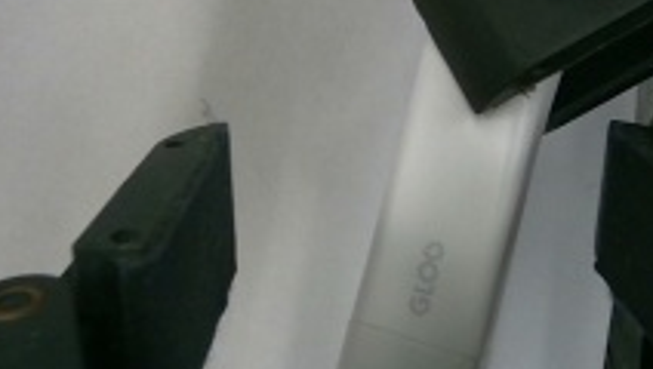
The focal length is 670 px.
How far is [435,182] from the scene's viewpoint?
3.74 inches

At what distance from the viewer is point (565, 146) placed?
0.616 ft

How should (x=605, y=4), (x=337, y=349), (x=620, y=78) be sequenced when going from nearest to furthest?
(x=605, y=4)
(x=620, y=78)
(x=337, y=349)

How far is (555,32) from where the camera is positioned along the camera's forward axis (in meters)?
0.08

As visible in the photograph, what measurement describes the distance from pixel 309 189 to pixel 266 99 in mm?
27

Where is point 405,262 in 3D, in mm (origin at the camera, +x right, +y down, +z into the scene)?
(11, 11, 95)

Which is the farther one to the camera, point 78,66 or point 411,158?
point 78,66

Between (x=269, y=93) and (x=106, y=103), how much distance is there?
43 millimetres

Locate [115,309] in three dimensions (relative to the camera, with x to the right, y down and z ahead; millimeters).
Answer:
(-21, 12, 69)

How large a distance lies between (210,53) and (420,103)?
0.323ft

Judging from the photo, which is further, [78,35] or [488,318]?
[78,35]

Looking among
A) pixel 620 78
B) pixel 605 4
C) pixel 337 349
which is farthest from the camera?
pixel 337 349

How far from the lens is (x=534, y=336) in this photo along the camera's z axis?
18.2cm

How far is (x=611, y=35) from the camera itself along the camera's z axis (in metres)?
0.09

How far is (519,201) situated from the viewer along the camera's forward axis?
0.09 m

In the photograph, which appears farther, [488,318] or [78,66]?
[78,66]

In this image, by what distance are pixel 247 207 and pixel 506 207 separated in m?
0.10

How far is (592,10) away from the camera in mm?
82

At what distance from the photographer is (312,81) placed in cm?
18.3

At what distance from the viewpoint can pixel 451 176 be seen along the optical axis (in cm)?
9.4

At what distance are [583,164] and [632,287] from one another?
105 mm

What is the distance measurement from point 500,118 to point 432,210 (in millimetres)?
16

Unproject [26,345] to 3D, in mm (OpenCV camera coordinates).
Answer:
(-26, 14, 62)
